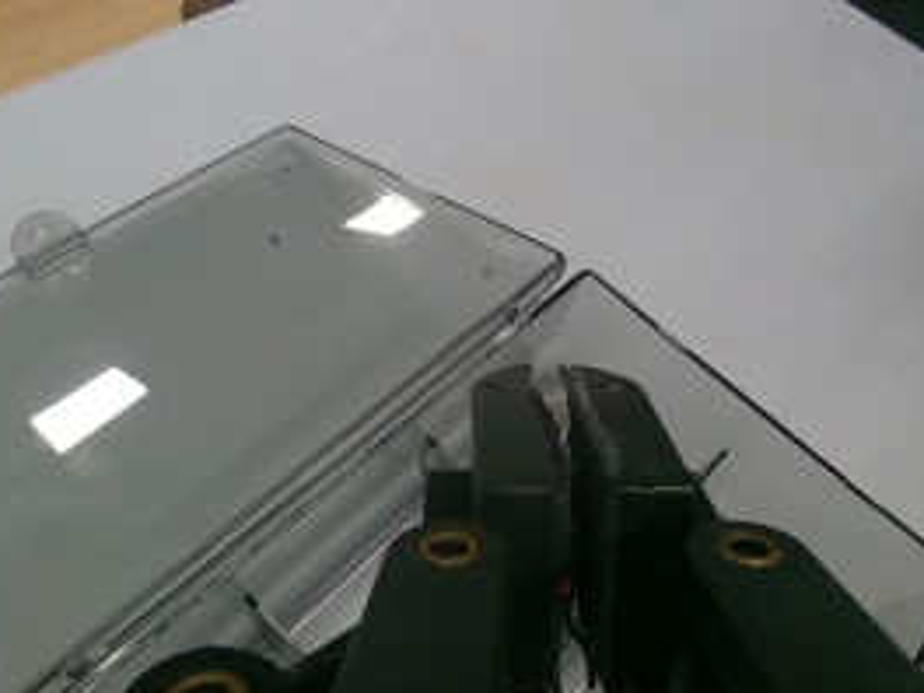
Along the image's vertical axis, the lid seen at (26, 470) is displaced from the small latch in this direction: down.
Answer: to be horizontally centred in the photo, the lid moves right.
